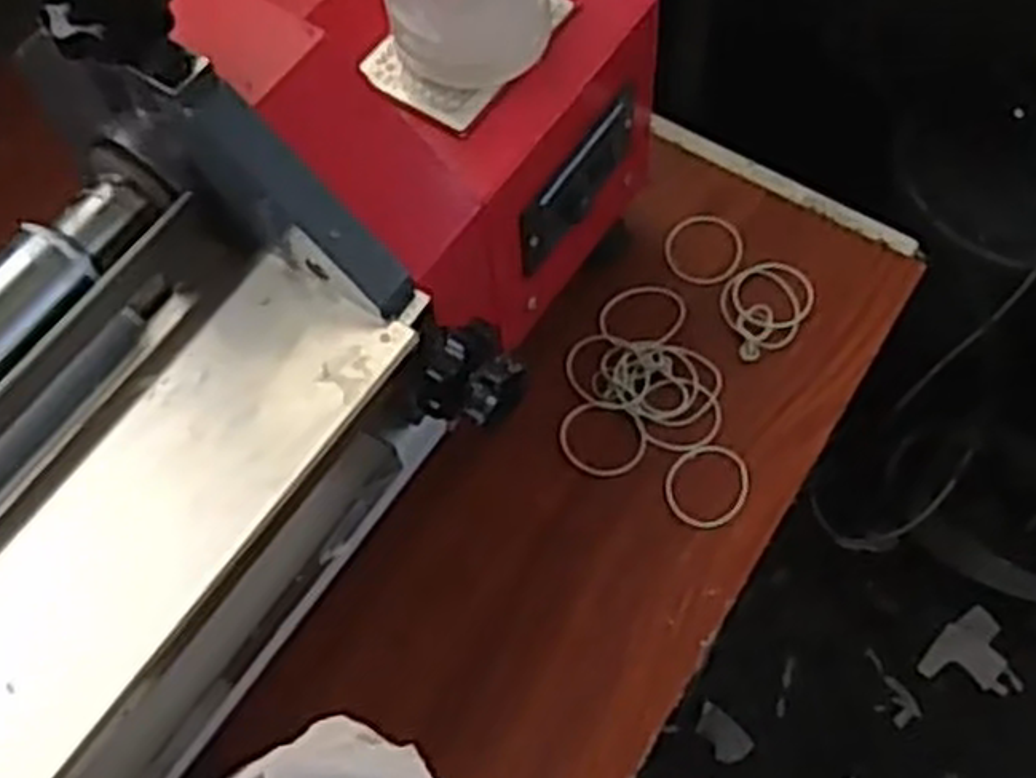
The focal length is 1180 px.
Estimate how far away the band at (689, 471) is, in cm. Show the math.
Edges: (662, 485), (751, 485)
True size ~ 4.9 cm
Size in the image = 751 - 662 = 89 px
Distance from the camera = focal length * true size / size in the image = 1180 * 4.9 / 89 = 65.0 cm
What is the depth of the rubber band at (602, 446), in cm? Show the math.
Edges: (557, 440), (647, 440)
True size ~ 5.1 cm
Size in the image = 647 - 557 = 90 px
Distance from the camera = focal length * true size / size in the image = 1180 * 5.1 / 90 = 66.9 cm
